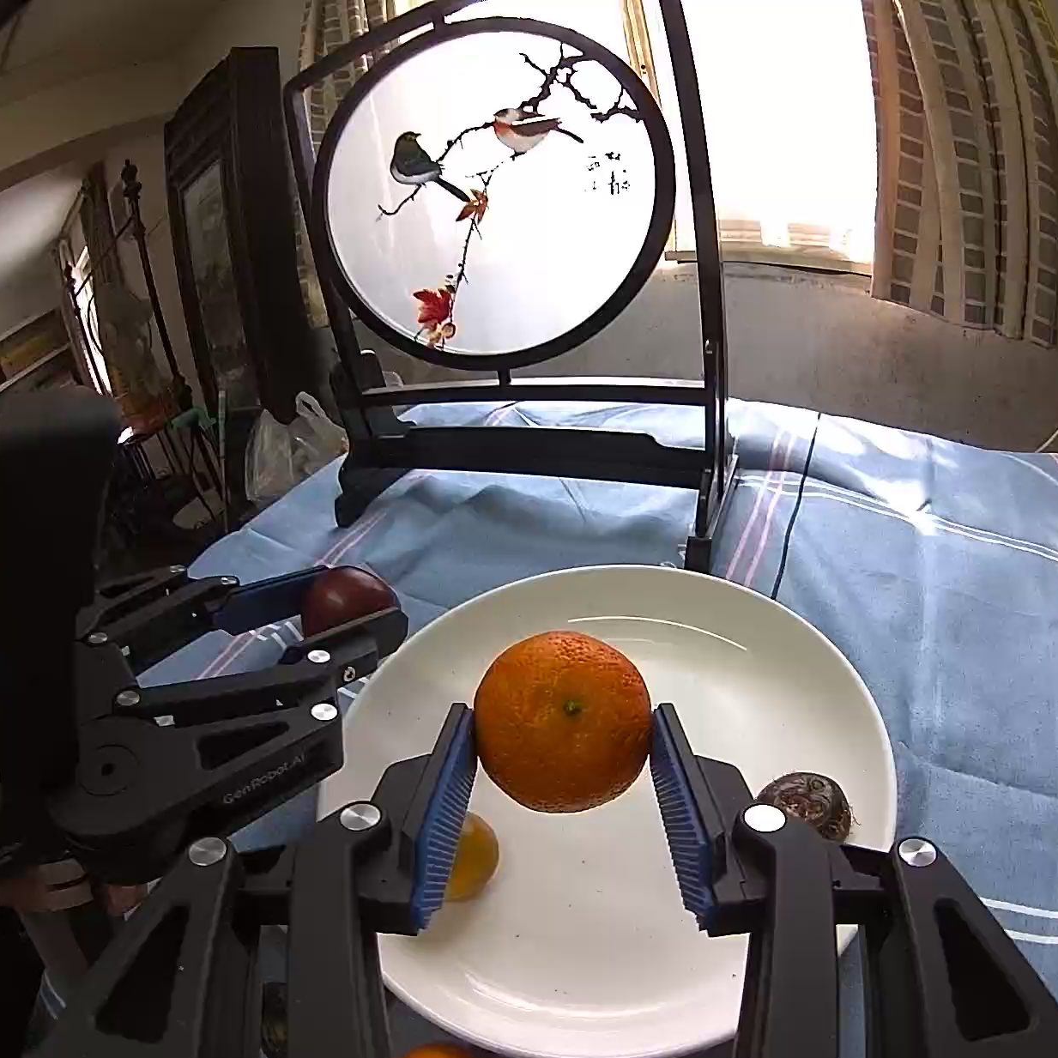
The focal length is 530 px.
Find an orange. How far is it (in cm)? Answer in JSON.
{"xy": [564, 718], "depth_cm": 10.9}
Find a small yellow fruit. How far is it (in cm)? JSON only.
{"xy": [475, 859], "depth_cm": 17.9}
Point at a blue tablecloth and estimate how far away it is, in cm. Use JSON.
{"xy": [991, 652], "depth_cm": 24.8}
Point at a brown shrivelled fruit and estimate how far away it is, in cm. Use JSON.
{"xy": [810, 803], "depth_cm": 18.2}
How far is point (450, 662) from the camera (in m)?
0.286
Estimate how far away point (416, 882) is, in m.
0.066
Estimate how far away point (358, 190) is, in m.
0.321
